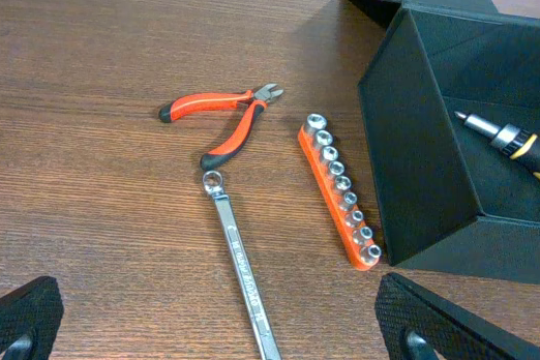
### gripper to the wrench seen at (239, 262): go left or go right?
right

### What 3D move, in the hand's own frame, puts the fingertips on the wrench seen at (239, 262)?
right 1.2 cm / down 7.0 cm / forward 9.4 cm

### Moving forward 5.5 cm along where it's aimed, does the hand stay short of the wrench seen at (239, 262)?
yes

